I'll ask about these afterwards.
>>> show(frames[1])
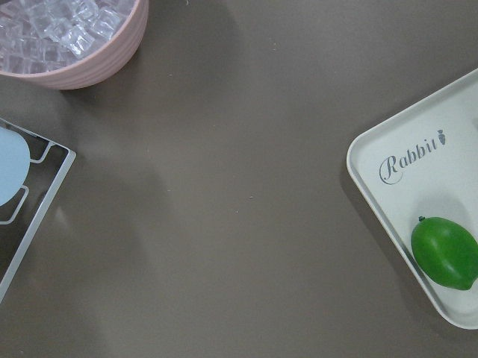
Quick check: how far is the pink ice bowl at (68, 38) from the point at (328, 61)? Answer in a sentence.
The 3D distance between the pink ice bowl at (68, 38) and the point at (328, 61) comes to 28.0 cm.
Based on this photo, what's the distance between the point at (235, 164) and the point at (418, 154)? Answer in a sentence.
In the real scene, the point at (235, 164) and the point at (418, 154) are separated by 19.7 cm, point to point.
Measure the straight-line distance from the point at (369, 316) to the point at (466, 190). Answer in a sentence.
The estimated distance from the point at (466, 190) to the point at (369, 316) is 16.7 cm.
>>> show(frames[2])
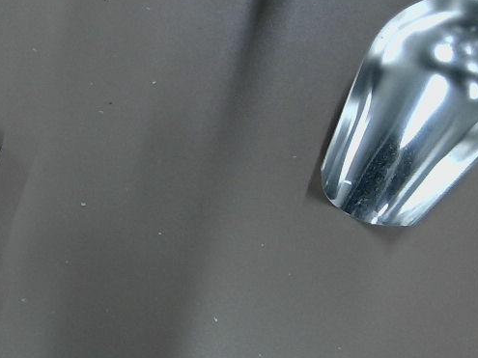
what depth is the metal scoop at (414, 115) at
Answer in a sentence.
The camera sees the metal scoop at (414, 115) at a depth of 28.7 cm.
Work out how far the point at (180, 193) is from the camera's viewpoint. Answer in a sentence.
The point at (180, 193) appears at a camera distance of 30.3 cm.
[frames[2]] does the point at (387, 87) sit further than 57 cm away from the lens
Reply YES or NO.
NO
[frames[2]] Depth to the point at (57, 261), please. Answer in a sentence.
Relative to the camera, the point at (57, 261) sits at a depth of 29.6 cm.
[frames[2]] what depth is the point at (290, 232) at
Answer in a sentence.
The point at (290, 232) is at a depth of 30.6 cm.
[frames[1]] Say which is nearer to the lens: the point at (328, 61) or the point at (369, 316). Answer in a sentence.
Between the point at (369, 316) and the point at (328, 61), the nearer to the camera turns out to be the point at (369, 316).
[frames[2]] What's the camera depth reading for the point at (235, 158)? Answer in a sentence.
The picture puts the point at (235, 158) at a depth of 30.6 cm.
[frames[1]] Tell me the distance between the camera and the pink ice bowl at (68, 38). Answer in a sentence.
The depth of the pink ice bowl at (68, 38) is 34.8 cm.
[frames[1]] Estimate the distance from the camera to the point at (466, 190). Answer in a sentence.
The z-distance from the camera to the point at (466, 190) is 36.4 cm.
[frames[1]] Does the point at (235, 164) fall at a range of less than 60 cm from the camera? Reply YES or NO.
YES
